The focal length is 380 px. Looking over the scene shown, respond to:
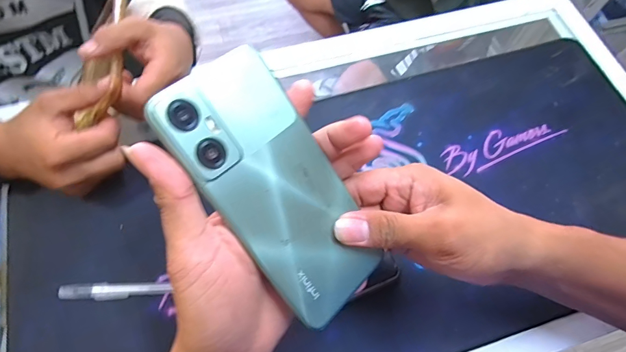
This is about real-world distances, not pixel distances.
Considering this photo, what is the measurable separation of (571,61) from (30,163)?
60.7 centimetres

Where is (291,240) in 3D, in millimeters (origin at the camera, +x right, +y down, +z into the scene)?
(-13, 39, 226)

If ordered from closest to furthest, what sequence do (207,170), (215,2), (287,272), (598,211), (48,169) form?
(207,170), (287,272), (48,169), (598,211), (215,2)

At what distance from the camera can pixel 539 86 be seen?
45.9 cm

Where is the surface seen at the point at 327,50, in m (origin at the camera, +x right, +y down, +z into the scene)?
(0.021, -0.179, 0.541)

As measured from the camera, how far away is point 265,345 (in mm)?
231

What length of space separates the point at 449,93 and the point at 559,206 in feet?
0.557

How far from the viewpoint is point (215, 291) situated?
19.1 cm

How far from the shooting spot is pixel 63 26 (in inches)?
20.35

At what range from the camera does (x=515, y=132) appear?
1.422ft

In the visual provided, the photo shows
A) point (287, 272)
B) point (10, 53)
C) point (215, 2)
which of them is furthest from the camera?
point (215, 2)

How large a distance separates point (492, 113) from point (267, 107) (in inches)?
12.79

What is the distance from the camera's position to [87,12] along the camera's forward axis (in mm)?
507

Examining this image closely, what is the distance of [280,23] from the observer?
68.10 inches

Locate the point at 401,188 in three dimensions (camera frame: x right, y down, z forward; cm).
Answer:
(5.9, 0.8, 25.1)

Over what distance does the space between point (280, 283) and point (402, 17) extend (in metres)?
1.117

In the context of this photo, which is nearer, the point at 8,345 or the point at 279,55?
the point at 8,345

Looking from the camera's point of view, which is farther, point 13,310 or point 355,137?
point 13,310

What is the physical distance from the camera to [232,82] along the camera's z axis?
215 mm

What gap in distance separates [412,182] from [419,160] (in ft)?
0.573

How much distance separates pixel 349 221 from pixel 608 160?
0.360m

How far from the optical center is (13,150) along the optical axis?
1.088 ft

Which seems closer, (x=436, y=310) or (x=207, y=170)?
(x=207, y=170)
